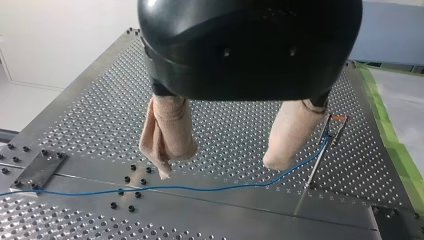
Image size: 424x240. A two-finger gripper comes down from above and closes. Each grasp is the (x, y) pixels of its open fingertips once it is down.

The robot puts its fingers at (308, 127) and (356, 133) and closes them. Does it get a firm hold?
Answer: Yes

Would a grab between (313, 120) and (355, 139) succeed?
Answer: Yes

